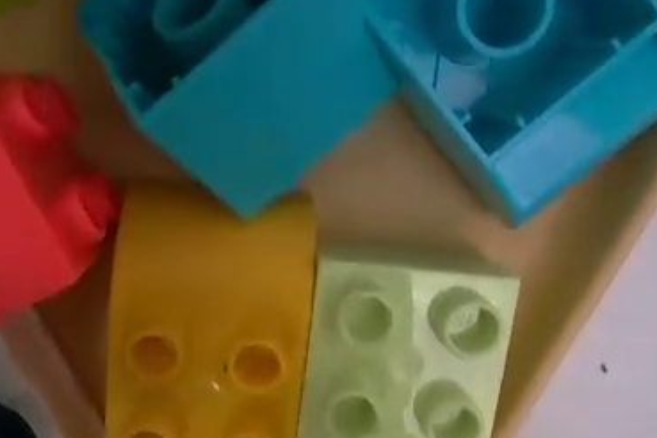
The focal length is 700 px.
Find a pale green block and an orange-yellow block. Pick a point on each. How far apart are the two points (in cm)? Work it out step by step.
Pale green block: at (412, 356), depth ≈ 11.2 cm
Orange-yellow block: at (200, 399), depth ≈ 11.3 cm
Offset across the image ≈ 3.5 cm
Depth offset = 11.3 - 11.2 = 0.1 cm
Distance = sqrt(offset across the image^2 + depth offset^2) = sqrt(3.5^2 + 0.1^2) = 3.5 cm
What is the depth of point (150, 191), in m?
0.116
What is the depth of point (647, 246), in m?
0.128
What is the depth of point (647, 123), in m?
0.103
